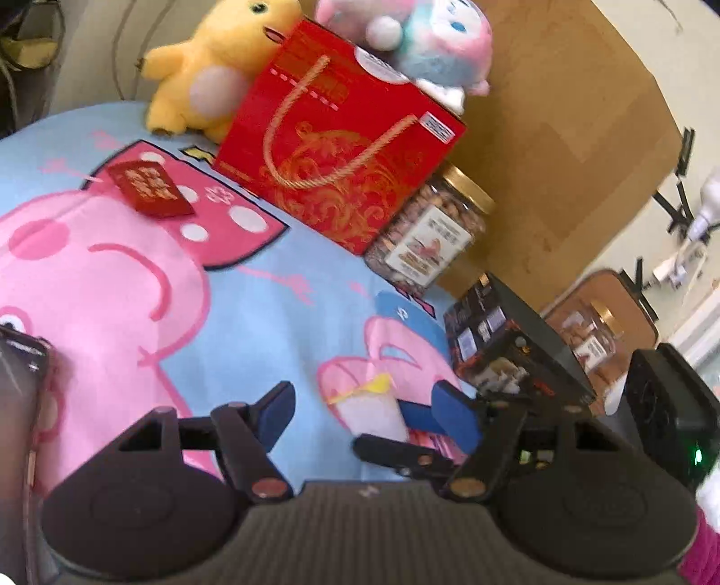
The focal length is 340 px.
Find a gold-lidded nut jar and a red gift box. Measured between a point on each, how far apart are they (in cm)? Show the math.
Gold-lidded nut jar: pixel (446, 214), depth ~ 35.2 cm
Red gift box: pixel (338, 157), depth ~ 32.2 cm
Gap across the image ~ 12.8 cm
Depth gap = 35.2 - 32.2 = 3.0 cm
Distance = sqrt(gap across the image**2 + depth gap**2) = sqrt(12.8**2 + 3.0**2) = 13.1 cm
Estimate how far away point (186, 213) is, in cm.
23.4
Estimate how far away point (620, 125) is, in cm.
36.0
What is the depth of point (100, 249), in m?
0.16
